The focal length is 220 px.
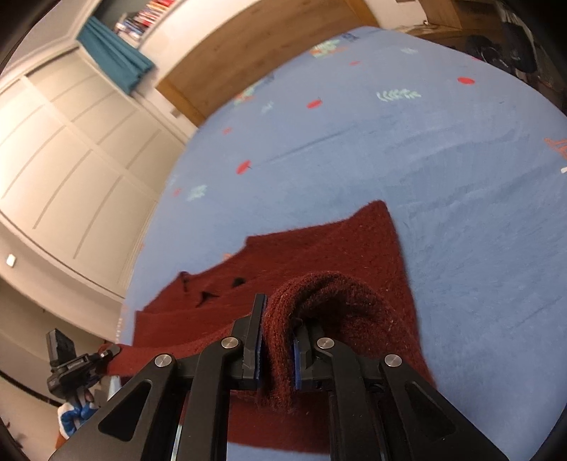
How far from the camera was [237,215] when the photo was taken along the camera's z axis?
406 mm

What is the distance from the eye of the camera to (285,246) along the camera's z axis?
0.821ft

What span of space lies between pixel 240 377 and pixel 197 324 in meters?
0.222

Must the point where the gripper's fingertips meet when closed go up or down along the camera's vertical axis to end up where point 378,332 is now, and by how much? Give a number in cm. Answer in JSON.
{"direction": "down", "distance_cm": 2.5}

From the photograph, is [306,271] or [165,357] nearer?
[165,357]

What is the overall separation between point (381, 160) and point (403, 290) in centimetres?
19.2

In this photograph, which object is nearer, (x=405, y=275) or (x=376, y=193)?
(x=405, y=275)

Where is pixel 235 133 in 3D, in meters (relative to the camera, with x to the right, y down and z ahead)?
(-0.153, -0.376, 0.688)

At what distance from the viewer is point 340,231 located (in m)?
0.204

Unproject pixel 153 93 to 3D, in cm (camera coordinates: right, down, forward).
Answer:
(-102.4, -120.1, 124.2)

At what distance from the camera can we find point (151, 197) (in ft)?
4.107

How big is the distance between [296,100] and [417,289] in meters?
0.618

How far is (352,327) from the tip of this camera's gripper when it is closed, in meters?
0.054

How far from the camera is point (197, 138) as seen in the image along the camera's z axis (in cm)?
108.9

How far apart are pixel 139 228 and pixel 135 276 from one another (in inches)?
24.94

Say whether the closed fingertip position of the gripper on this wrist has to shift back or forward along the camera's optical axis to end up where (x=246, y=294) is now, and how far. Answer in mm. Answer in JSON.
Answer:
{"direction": "forward", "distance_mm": 110}

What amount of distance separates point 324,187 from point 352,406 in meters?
0.286

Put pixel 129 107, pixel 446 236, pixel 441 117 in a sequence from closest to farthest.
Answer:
pixel 446 236, pixel 441 117, pixel 129 107

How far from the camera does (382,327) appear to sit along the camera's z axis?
0.421 feet

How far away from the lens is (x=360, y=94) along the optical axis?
0.390 m

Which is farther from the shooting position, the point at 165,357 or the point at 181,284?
the point at 181,284

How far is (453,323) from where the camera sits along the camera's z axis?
0.408 ft

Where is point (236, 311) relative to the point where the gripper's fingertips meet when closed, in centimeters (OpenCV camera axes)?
(-4.8, 4.2, 10.1)

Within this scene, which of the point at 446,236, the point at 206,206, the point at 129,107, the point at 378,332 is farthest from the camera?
the point at 129,107

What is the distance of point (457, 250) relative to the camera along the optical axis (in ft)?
0.489

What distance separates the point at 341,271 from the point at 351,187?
135 mm

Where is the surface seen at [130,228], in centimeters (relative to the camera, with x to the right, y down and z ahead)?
(-87.7, -7.5, 107.2)
